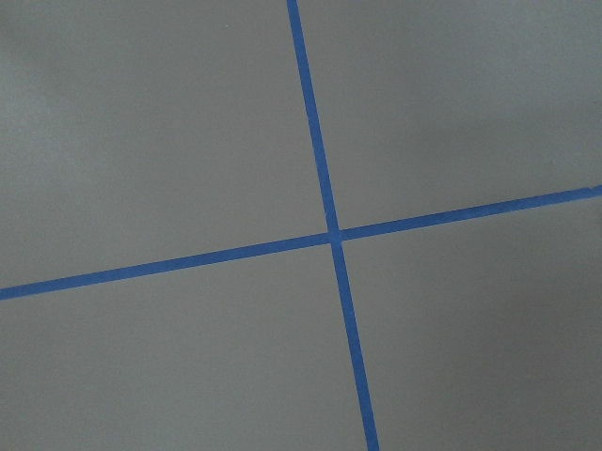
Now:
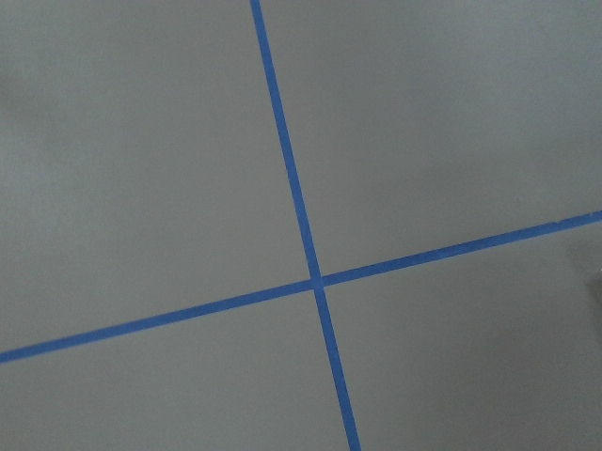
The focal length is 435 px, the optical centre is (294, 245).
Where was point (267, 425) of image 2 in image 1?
[273, 382]
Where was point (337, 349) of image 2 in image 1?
[351, 306]
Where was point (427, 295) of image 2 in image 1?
[450, 256]
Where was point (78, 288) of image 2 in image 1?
[79, 229]
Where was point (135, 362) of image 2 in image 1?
[137, 309]
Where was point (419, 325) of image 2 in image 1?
[440, 287]
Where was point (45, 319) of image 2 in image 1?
[42, 260]
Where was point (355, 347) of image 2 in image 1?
[370, 305]
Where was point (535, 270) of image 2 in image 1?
[564, 236]
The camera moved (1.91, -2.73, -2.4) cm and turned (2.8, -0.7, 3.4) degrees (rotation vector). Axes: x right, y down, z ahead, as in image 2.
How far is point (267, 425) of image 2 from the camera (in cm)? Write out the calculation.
Match in image 1: (273, 382)
Lens distortion: small
Corrected for the turn = (273, 382) rotated by (-2.8, 0.7, -3.4) degrees = (287, 407)
Parallax in x = 287 - 267 = 20 px
Pixels from centre = 287 - 294 = -7 px
Depth = (focal length * move right - pixels from centre * move ahead) / parallax = (435 * 1.91 - (-7) * (-2.4)) / 20 = (830.85 - 16.8) / 20 = 814.05 / 20 = 40.7 cm
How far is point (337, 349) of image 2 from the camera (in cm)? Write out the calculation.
Match in image 1: (351, 306)
Lens distortion: small
Corrected for the turn = (351, 306) rotated by (-2.8, 0.7, -3.4) degrees = (361, 324)
Parallax in y = 324 - 349 = -25 px
Pixels from centre = 324 - 245 = 79 px
Depth = (focal length * move down - pixels from centre * move ahead) / parallax = (435 * (-2.73) - 79 * (-2.4)) / (-25) = (-1187.55 - (-189.6)) / (-25) = -997.95 / (-25) = 39.9 cm
